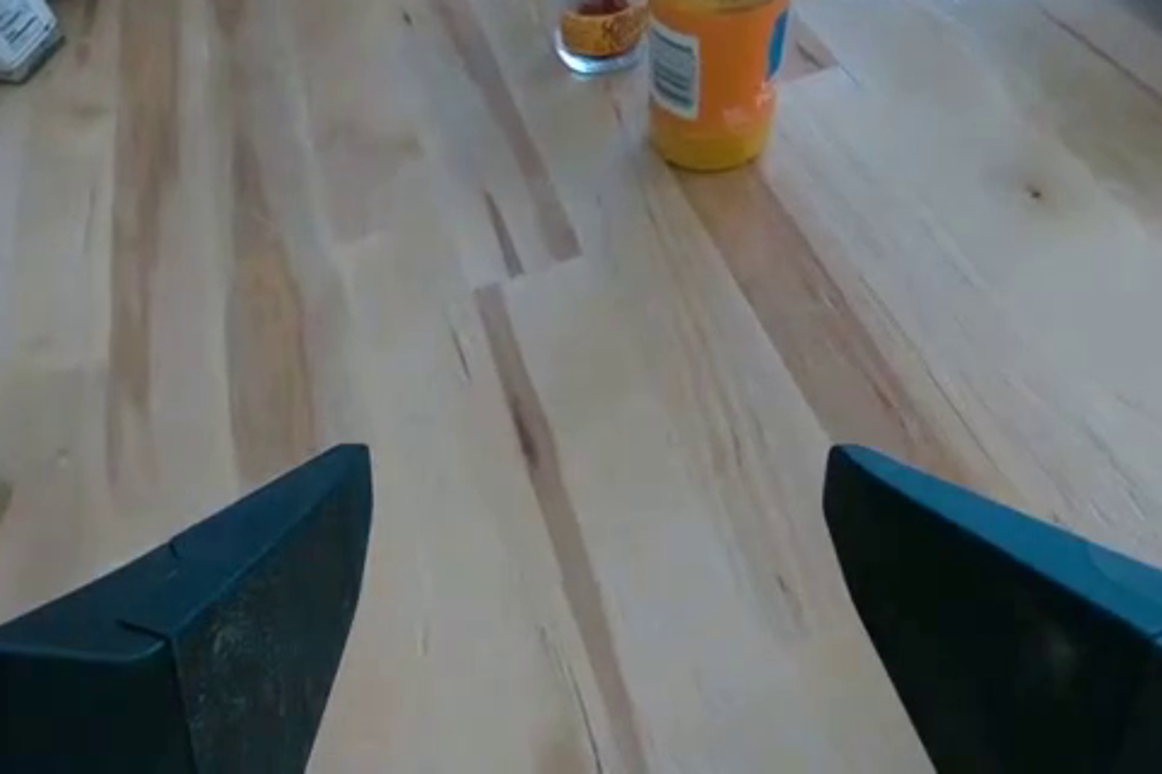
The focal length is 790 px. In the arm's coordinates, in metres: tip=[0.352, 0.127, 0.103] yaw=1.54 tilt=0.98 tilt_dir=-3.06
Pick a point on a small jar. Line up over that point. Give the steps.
Small jar: at (606, 34)
Where the gripper would land: (638, 672)
Error right in the image ≈ 0.005 m, after correcting for the viewing angle (in raw pixels, the point is left of the landing spot)
Error up in the image ≈ 0.245 m
Image right, in the arm's axes = (cos(yaw), sin(yaw)) = (cos(1.54), sin(1.54)) = (0.031, 1.000)
Image up, in the arm's axes = (-sin(yaw), cos(yaw)) = (-1.000, 0.031)
Move = error right × image right + error up × image up = 0.005 × (0.031, 1.000) + 0.245 × (-1.000, 0.031) = (-0.245, 0.013) m
Target = tip + move = (0.352, 0.127) + (-0.245, 0.013) = (0.107, 0.140) m
Length of the move = √((-0.245)² + 0.013²) = 0.245 m
Lined up before the move (within 0.02 m)? 0.245 ≥ 0.02, so no
